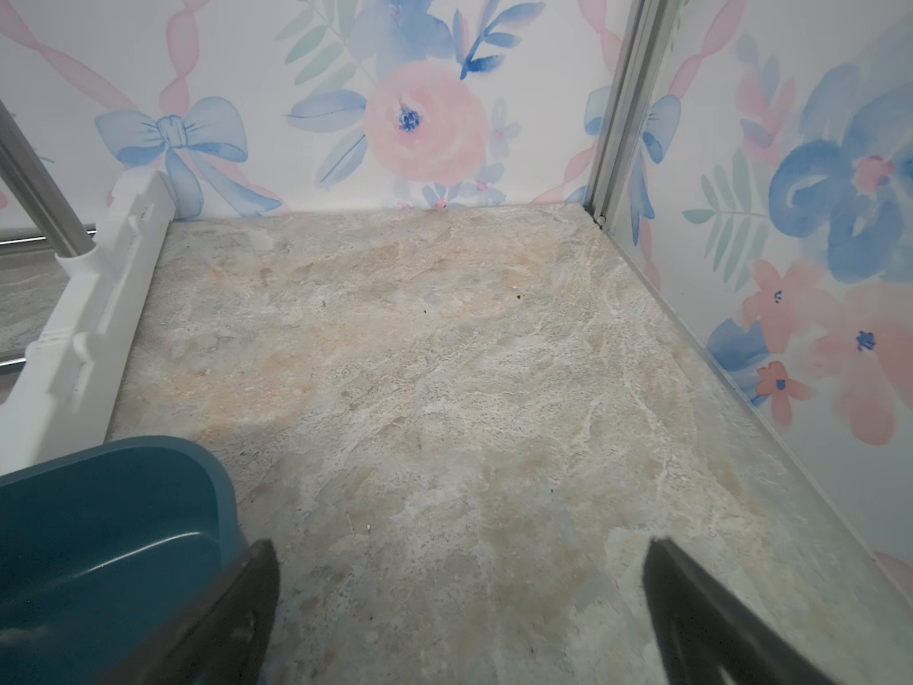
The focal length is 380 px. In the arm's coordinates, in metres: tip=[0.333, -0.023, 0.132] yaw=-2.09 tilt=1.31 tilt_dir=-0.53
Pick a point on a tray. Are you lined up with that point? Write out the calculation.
Tray: at (93, 503)
Spot straight below the gripper: (463, 673)
Error right in the image ≈ -0.177 m
Error up in the image ≈ 0.049 m
Image right, in the arm's axes = (cos(yaw), sin(yaw)) = (cos(-2.09), sin(-2.09)) = (-0.496, -0.868)
Image up, in the arm's axes = (-sin(yaw), cos(yaw)) = (0.868, -0.496)
Move = error right · image right + error up · image up = -0.177 · (-0.496, -0.868) + 0.049 · (0.868, -0.496) = (0.130, 0.129) m
Target = tip + move = (0.333, -0.023) + (0.130, 0.129) = (0.463, 0.106) m
Length of the move = √(0.130² + 0.129²) = 0.183 m
Lined up (within 0.02 m)? 0.183 ≥ 0.02, so no
